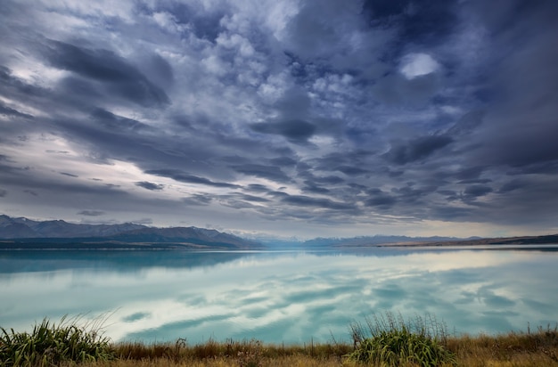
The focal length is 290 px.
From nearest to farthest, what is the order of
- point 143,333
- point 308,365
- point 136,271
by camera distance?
point 308,365, point 143,333, point 136,271

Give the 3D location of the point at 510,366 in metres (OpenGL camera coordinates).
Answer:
(5.42, -4.29, -6.84)

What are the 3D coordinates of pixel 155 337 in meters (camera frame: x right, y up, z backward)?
(-7.73, -9.63, -18.30)

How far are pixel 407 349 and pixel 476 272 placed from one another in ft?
175

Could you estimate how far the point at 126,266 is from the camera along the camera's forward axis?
7094cm

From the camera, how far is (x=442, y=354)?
27.3 ft

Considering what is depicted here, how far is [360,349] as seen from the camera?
904 centimetres

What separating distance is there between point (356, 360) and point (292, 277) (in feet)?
143

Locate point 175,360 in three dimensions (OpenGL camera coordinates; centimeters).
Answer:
(-332, -565, -933)

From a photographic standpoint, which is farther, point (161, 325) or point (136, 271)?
point (136, 271)

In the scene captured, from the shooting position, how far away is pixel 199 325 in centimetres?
2286

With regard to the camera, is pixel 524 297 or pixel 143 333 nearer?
pixel 143 333

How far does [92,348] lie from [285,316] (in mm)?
18334

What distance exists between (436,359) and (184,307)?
85.1 feet

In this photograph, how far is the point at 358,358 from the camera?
869 centimetres

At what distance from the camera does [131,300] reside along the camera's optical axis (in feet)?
106

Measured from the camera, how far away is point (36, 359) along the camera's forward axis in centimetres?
752

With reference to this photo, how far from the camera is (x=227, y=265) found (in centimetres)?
7712

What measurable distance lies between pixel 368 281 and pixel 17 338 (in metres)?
41.4

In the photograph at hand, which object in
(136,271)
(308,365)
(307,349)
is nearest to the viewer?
(308,365)

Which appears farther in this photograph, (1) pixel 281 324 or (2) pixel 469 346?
(1) pixel 281 324

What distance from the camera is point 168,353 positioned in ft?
32.6

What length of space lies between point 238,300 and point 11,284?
35.6 meters
